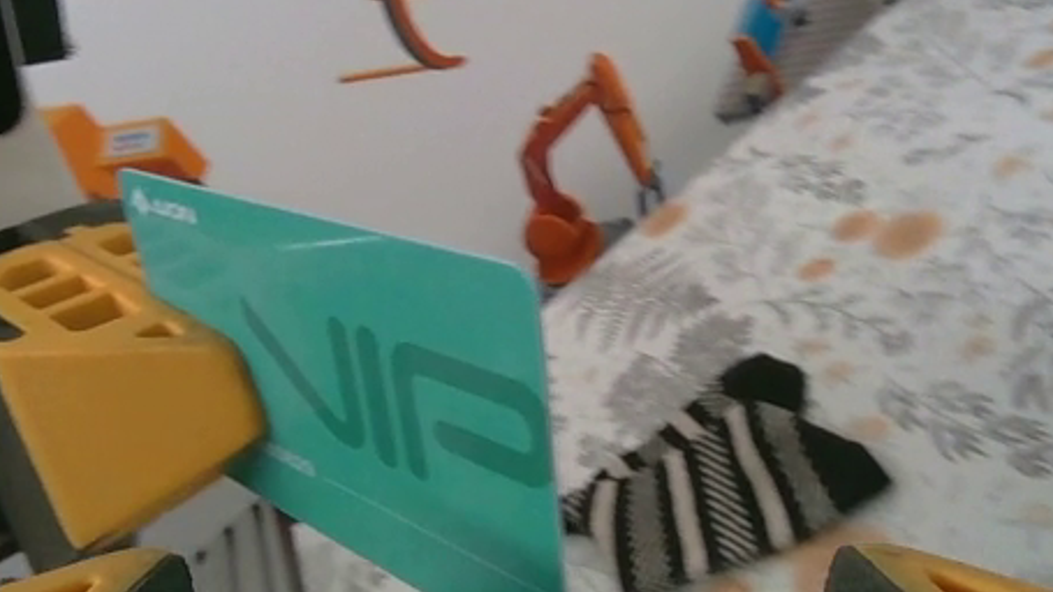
[request] Suppose a depth sensor read the striped sock located at (723, 484) as exactly as far away as the credit card located at (369, 403), and the reading for the credit card located at (369, 403) was accurate. Was the reading for the striped sock located at (723, 484) too high or too low?
[reply] Too low
[request] Which has fewer pixel columns between it and the image's left edge: the striped sock located at (723, 484) or the credit card located at (369, 403)?
[reply] The credit card
[request] Put a dot at the midpoint of the striped sock located at (723, 484) and the credit card located at (369, 403): is the striped sock located at (723, 484) to the dot's left or right?
[reply] Right
